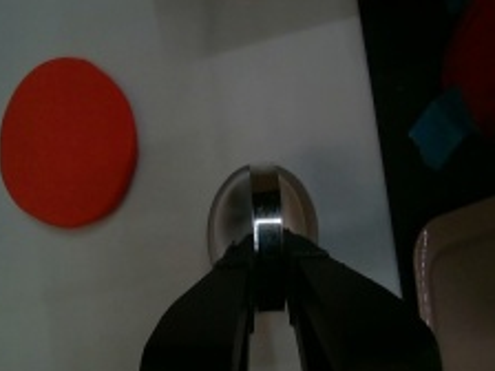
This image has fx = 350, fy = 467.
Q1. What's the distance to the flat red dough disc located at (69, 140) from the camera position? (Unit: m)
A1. 0.208

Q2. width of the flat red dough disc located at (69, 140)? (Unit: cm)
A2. 8.7

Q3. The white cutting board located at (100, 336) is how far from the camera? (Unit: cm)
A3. 21.3

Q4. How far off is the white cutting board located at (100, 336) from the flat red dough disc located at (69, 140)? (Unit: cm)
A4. 9.2

